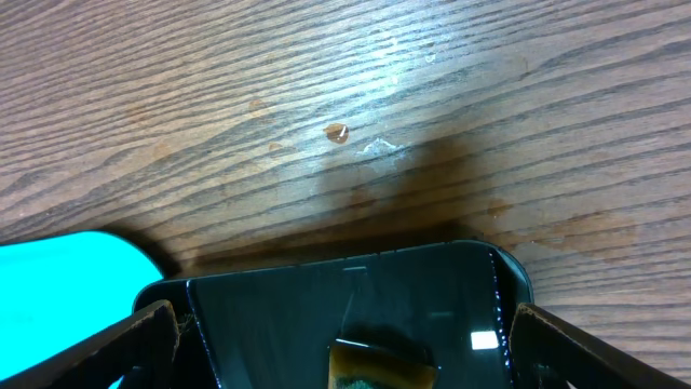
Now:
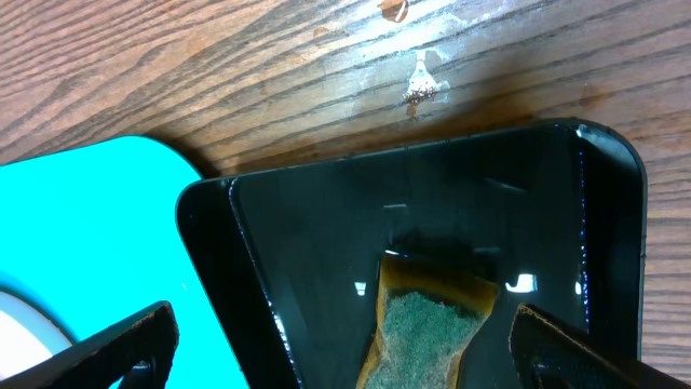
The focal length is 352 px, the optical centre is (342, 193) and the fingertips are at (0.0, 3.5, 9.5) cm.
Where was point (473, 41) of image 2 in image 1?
[401, 161]
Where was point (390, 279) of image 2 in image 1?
[338, 368]
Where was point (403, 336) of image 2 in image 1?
out of view
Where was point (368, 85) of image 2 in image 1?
[316, 192]
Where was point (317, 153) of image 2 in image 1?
[271, 250]
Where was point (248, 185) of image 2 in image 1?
[206, 284]
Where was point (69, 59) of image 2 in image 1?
[34, 156]
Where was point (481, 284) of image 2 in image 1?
[420, 370]
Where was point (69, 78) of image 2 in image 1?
[32, 172]
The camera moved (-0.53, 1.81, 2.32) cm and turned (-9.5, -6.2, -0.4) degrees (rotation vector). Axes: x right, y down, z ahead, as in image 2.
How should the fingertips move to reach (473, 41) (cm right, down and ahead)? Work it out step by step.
Same point in image 1: (401, 161)
Lens distortion: small
Corrected for the turn = (401, 161) rotated by (9.5, 6.2, 0.4) degrees = (444, 100)
Disparity in y = 100 - 41 = 59 px
Pixels from centre = 100 - 193 = -93 px
Depth = (focal length * move down - pixels from centre * move ahead) / disparity = (352 * 1.81 - (-93) * 2.32) / 59 = (637.12 - (-215.76)) / 59 = 852.88 / 59 = 14.5 cm
Right of the camera = (x - centre x) * depth / focal length = (473 - 342) * 14.5 / 352 = 5.4 cm
Down from the camera = (y - centre y) * depth / focal length = (41 - 193) * 14.5 / 352 = -6.3 cm
Offset = (right, down, depth) - fingertips = (5.4, -6.3, 14.5) - (0.0, 3.5, 9.5) = (5.4, -9.8, 5.0) cm
Would the fingertips close on that exact spot? no
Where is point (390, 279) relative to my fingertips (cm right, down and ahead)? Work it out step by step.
Same point in image 1: (338, 368)
Lens distortion: small
Corrected for the turn = (338, 368) rotated by (9.5, 6.2, 0.4) degrees = (374, 301)
Disparity in y = 301 - 279 = 22 px
Pixels from centre = 301 - 193 = 108 px
Depth = (focal length * move down - pixels from centre * move ahead) / disparity = (352 * 1.81 - 108 * 2.32) / 22 = (637.12 - 250.56) / 22 = 386.56 / 22 = 17.6 cm
Right of the camera = (x - centre x) * depth / focal length = (390 - 342) * 17.6 / 352 = 2.4 cm
Down from the camera = (y - centre y) * depth / focal length = (279 - 193) * 17.6 / 352 = 4.3 cm
Offset = (right, down, depth) - fingertips = (2.4, 4.3, 17.6) - (0.0, 3.5, 9.5) = (2.4, 0.8, 8.1) cm
Would the fingertips close on that exact spot? no
